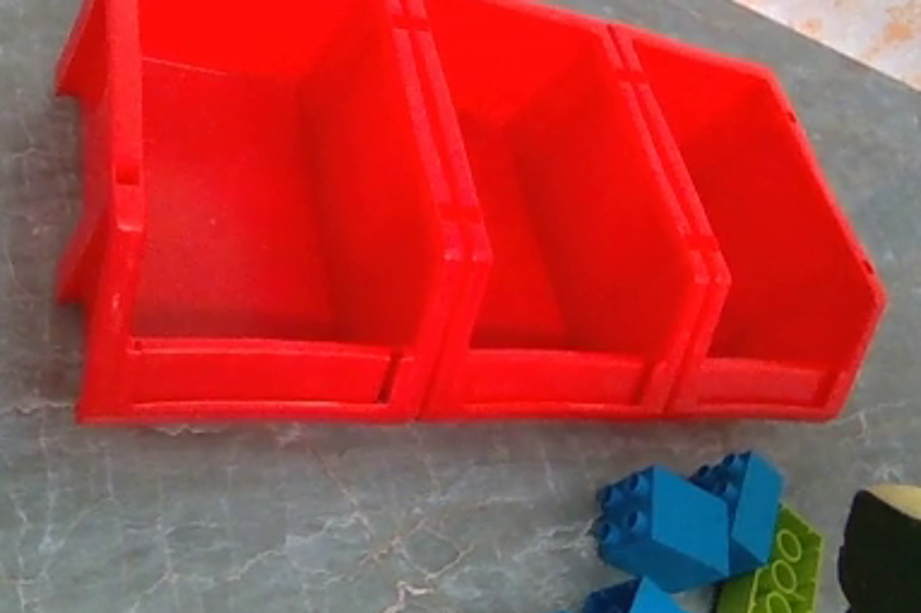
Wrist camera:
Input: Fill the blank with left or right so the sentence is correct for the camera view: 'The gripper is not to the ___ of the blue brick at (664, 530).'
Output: Right.
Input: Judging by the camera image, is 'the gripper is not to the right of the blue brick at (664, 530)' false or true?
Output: True.
